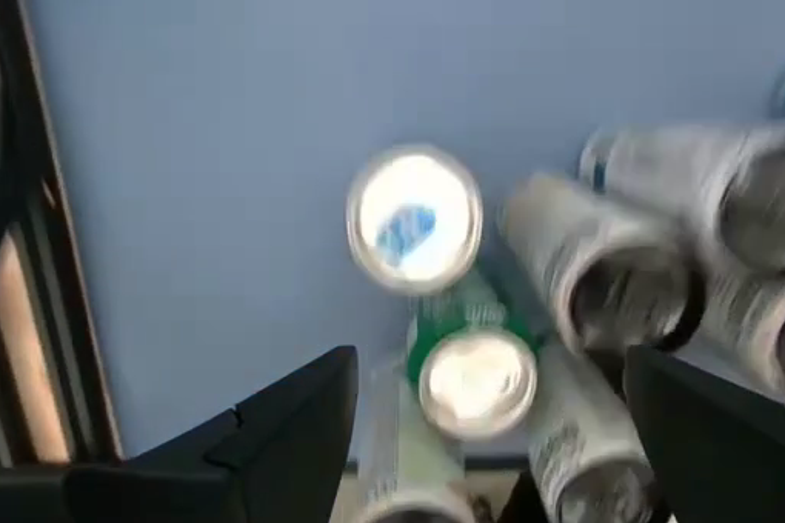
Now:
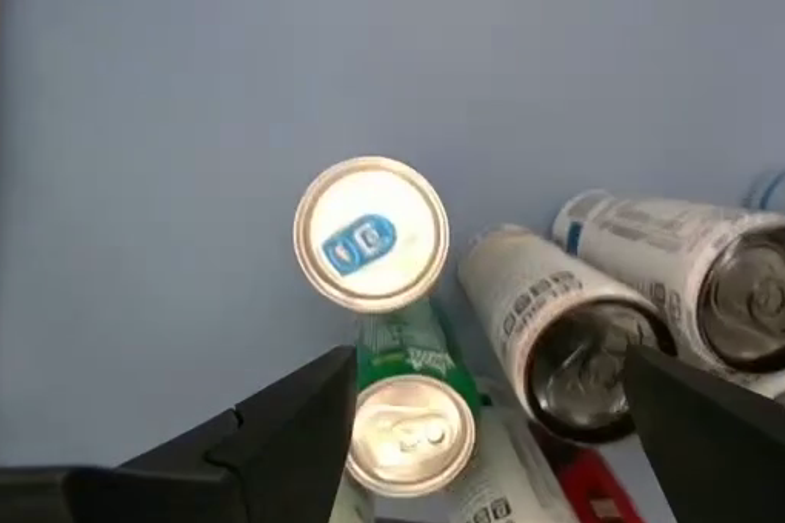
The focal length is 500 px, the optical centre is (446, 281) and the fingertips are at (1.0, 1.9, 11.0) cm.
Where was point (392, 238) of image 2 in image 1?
[431, 223]
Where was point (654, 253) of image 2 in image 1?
[672, 185]
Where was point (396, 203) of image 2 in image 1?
[430, 190]
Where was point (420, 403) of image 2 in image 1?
[484, 353]
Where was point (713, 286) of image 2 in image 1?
[731, 205]
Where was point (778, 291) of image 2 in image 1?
out of view
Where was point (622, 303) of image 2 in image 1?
[645, 243]
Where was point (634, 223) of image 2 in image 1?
[650, 161]
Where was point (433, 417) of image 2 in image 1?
[496, 365]
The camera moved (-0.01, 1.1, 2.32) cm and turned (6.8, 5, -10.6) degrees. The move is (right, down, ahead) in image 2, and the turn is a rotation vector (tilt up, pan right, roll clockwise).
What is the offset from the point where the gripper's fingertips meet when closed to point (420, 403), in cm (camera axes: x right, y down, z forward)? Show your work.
In image 1: (484, 353)
Lens distortion: small
With the camera's turn undone = (484, 353) rotated by (-6.8, -5, 10.6) degrees = (421, 416)
Shift in y = 416 - 403 = 13 px
Pixels from centre = 416 - 281 = 135 px
Depth = (focal length × move down - pixels from centre × move ahead) / shift = (500 × 1.1 - 135 × 2.32) / 13 = (550 - 313.2) / 13 = 236.8 / 13 = 18.2 cm
Right of the camera = (x - centre x) × depth / focal length = (420 - 446) × 18.2 / 500 = -0.9 cm
Down from the camera = (y - centre y) × depth / focal length = (403 - 281) × 18.2 / 500 = 4.4 cm
Offset = (right, down, depth) - fingertips = (-0.9, 4.4, 18.2) - (1.0, 1.9, 11.0) = (-1.9, 2.5, 7.2) cm
Between the fingers? no
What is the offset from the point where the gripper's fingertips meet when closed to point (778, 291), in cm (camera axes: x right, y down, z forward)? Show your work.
In image 1: out of view, so can't triangulate
Depth by eye ≈ 16.6 cm
Right of the camera = (x - centre x) × depth / focal length = (778 - 446) × 16.6 / 500 = 11.0 cm
Down from the camera = (y - centre y) × depth / focal length = (291 - 281) × 16.6 / 500 = 0.3 cm
Offset = (right, down, depth) - fingertips = (11.0, 0.3, 16.6) - (1.0, 1.9, 11.0) = (10.0, -1.6, 5.6) cm
Between the fingers? no
